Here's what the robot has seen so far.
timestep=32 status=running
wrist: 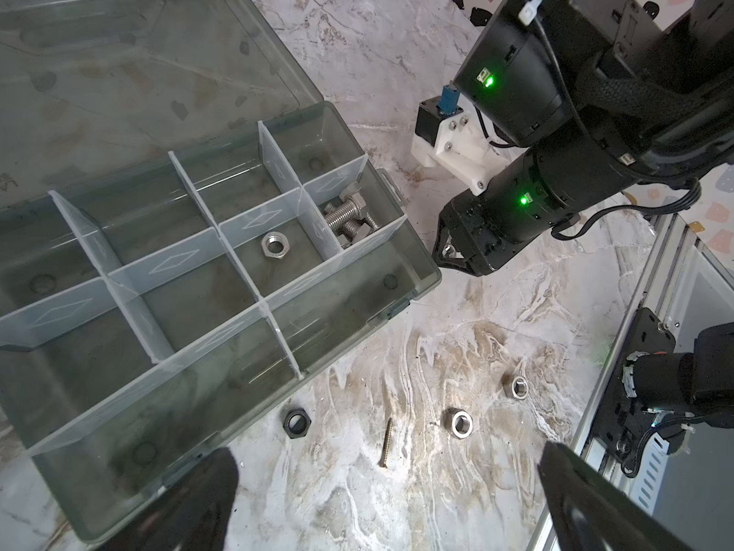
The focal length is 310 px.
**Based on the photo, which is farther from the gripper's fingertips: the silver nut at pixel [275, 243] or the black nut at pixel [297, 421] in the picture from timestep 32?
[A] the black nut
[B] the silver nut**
B

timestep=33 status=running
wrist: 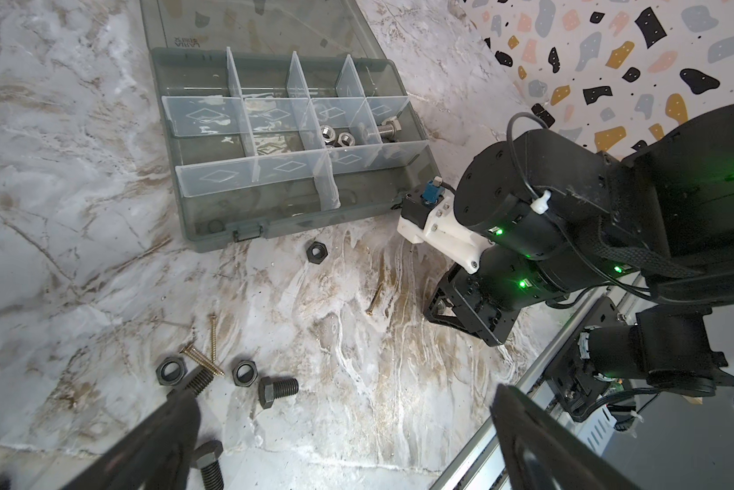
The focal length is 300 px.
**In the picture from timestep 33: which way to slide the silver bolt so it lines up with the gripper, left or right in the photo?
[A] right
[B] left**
B

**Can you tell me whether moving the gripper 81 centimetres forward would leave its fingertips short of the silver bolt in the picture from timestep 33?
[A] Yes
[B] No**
B

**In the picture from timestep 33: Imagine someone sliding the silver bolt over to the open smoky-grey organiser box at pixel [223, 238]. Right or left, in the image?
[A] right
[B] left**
B

